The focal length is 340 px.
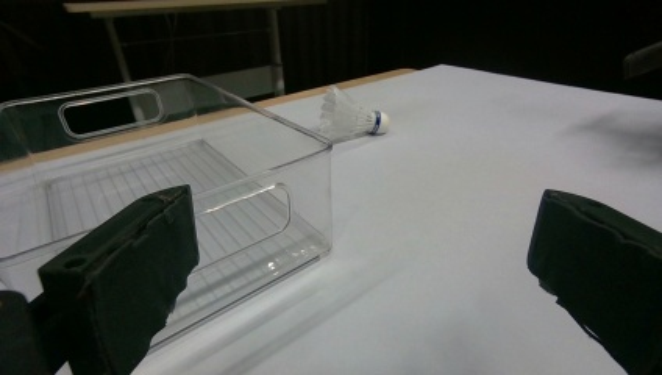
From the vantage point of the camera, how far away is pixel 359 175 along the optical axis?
0.323 meters

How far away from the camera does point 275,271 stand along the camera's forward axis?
0.676 ft

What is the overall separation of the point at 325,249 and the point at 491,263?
10.9cm

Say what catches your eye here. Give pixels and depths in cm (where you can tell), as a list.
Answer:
- shuttlecock (350, 117): 37.6 cm
- bin (197, 191)

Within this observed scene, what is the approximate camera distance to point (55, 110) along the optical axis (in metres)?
0.311

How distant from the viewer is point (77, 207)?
0.942 ft

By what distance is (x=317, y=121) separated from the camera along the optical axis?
452mm

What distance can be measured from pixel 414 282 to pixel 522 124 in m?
0.321

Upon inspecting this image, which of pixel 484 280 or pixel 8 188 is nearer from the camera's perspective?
pixel 484 280

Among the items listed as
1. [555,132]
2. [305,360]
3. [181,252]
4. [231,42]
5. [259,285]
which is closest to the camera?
[181,252]

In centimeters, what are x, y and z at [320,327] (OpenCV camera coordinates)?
(-0.6, 7.5, 18.3)

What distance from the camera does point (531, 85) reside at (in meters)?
0.579

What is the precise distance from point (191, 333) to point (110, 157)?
0.279 meters

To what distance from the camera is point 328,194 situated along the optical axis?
0.207 m

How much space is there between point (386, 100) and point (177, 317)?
424 mm

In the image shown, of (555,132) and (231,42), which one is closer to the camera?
(555,132)

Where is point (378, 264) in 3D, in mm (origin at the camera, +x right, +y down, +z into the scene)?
(31, 50, 222)

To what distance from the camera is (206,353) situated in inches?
6.72
